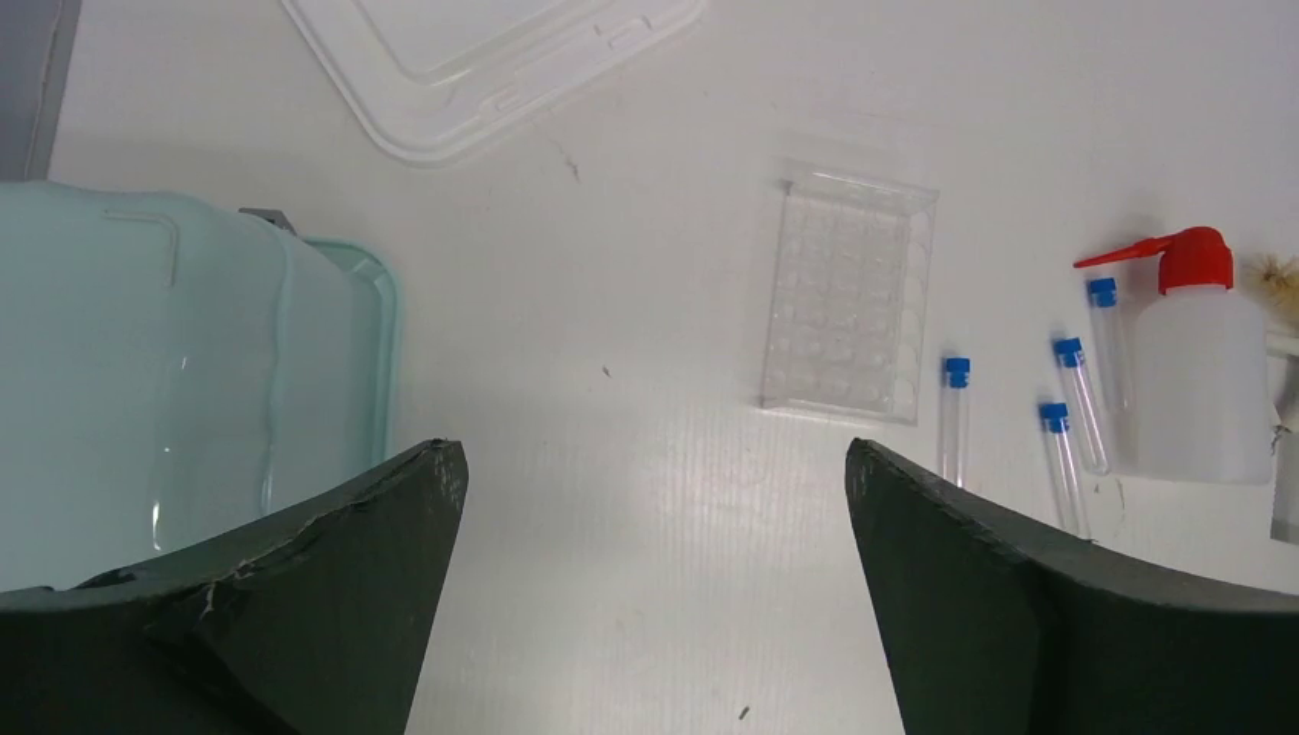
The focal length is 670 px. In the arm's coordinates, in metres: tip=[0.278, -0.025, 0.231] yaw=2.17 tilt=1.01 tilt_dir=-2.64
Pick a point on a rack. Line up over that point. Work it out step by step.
Rack: pixel (849, 296)
Going straight down, the gripper lands at: (597, 457)
Gap right in the image ≈ 0.144 m
Gap up in the image ≈ 0.094 m
Image right, in the arm's axes = (cos(yaw), sin(yaw)) = (cos(2.17), sin(2.17)) = (-0.564, 0.826)
Image up, in the arm's axes = (-sin(yaw), cos(yaw)) = (-0.826, -0.564)
Move = gap right * image right + gap up * image up = 0.144 * (-0.564, 0.826) + 0.094 * (-0.826, -0.564) = (-0.159, 0.066) m
Target = tip + move = (0.278, -0.025) + (-0.159, 0.066) = (0.119, 0.041) m
Length of the move = sqrt((-0.159)^2 + 0.066^2) = 0.172 m
Lined up to begin with (within 0.02 m)? 0.172 >= 0.02, so no
